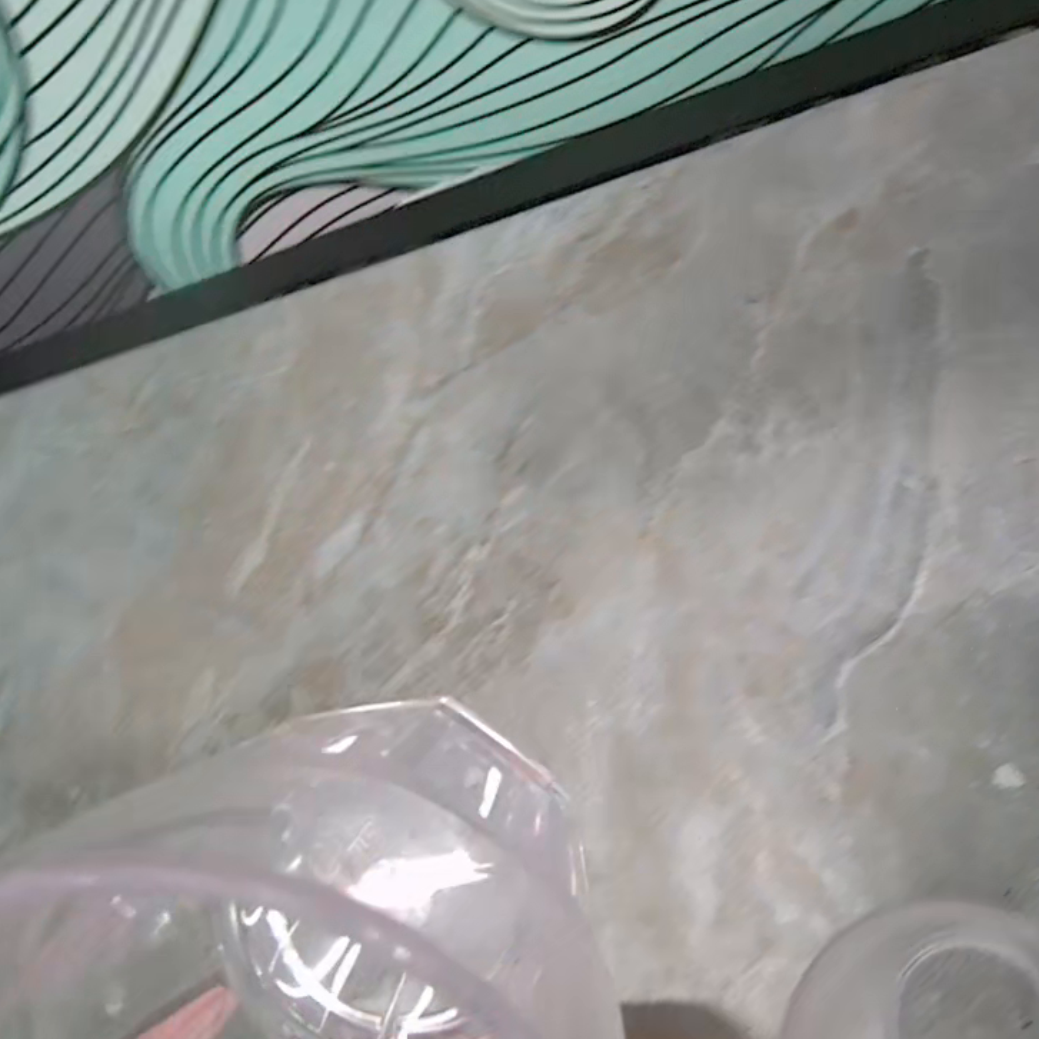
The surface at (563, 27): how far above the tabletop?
3 centimeters
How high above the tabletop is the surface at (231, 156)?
4 centimeters
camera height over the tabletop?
34 centimeters
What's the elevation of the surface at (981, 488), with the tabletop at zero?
0 centimeters
